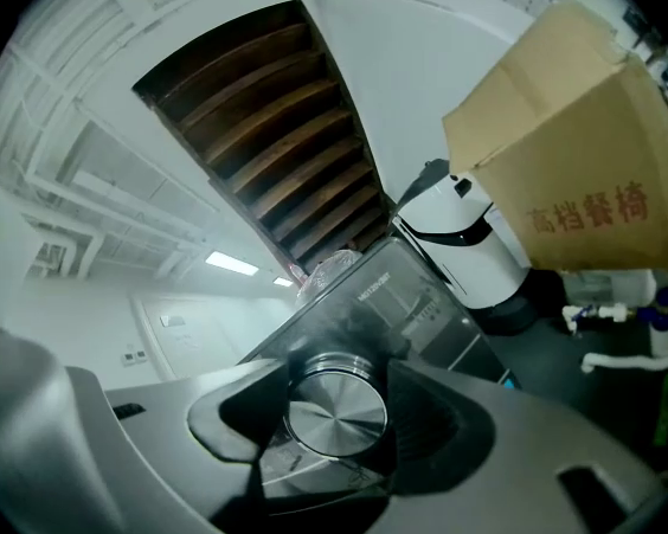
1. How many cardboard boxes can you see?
One
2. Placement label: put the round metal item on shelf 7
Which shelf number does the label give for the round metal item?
Shelf 7
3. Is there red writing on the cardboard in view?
Yes
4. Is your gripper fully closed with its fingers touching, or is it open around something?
Open around something
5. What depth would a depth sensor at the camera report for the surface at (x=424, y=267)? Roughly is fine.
0.11m
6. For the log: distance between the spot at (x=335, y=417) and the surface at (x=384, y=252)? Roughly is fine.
0.10m
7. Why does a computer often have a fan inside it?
A fan moves air over the hot parts to keep them from overheating.
